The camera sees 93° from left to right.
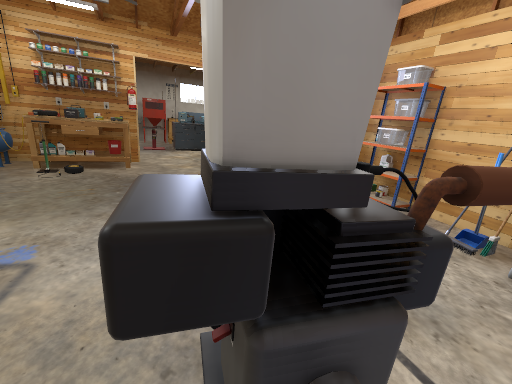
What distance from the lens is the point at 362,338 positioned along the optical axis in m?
0.288

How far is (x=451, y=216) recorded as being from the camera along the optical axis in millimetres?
3291

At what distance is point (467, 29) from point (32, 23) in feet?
21.469

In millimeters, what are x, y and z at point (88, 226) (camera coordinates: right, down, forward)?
(-1658, 342, 2395)

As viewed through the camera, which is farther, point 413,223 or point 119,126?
point 119,126

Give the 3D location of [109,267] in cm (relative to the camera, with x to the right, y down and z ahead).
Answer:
(-11.3, 5.8, 18.7)

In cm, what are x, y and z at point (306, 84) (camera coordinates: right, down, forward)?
(4.7, -10.1, 22.7)

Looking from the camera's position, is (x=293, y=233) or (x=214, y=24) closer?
(x=214, y=24)

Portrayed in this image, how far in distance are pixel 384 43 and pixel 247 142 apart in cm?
16.8

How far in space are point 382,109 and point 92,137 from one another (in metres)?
5.525

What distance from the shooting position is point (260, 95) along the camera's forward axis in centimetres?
21.9

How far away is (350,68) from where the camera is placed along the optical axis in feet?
0.766

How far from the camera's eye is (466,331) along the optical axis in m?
1.533

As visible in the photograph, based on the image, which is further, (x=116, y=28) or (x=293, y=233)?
(x=116, y=28)

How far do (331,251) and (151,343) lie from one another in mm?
1386

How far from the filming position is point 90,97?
4.681m

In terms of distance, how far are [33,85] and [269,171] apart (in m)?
5.982

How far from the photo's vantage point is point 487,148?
291.7 centimetres

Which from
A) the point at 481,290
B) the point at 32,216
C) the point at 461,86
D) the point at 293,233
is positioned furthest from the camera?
the point at 461,86

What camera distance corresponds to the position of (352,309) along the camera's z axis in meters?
0.297

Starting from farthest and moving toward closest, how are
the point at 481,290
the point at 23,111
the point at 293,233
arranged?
the point at 23,111, the point at 481,290, the point at 293,233

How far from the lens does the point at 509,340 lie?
1.495m

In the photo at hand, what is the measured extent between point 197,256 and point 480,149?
3992 millimetres
